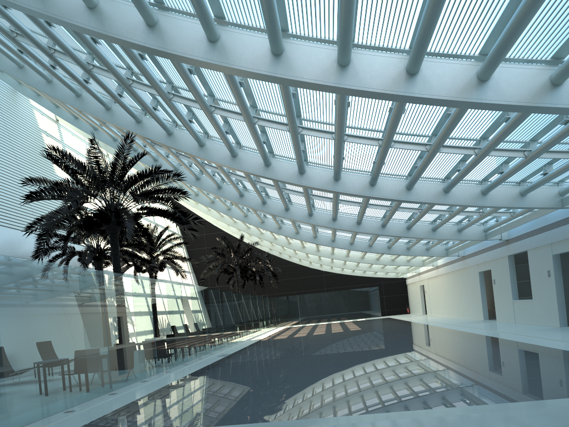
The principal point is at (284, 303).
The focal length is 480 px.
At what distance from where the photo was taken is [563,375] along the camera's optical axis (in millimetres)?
7439

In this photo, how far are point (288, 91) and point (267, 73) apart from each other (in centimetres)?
123

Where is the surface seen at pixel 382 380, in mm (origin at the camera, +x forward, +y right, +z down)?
(8641, 1749, 1370)

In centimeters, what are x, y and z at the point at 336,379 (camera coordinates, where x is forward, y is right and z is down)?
(932, 100, 146)

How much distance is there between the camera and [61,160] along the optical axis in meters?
12.6

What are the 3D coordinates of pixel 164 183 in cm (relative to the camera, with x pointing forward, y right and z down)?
(1400, -346, -348)

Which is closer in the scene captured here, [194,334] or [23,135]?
[194,334]

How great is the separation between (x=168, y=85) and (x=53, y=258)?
12.2m

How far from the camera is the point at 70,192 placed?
13.2 meters

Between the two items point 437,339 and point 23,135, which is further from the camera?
point 23,135

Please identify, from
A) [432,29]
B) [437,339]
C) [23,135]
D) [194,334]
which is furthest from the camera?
[23,135]

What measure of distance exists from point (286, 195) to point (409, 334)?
23.6ft

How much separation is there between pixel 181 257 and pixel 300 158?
15.6 m

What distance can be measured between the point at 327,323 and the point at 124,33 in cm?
3523

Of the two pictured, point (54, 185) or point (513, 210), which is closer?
point (54, 185)

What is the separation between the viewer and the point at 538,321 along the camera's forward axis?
16484mm

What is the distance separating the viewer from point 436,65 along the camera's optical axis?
21.9 ft

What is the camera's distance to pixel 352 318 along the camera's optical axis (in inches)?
1661

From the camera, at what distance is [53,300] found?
863 cm

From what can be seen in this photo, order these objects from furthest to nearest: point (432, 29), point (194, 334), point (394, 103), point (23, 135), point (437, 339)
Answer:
point (23, 135) → point (194, 334) → point (437, 339) → point (394, 103) → point (432, 29)

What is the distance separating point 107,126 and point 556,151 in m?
14.2

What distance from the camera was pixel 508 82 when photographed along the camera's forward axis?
657 centimetres

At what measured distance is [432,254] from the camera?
24.5 meters
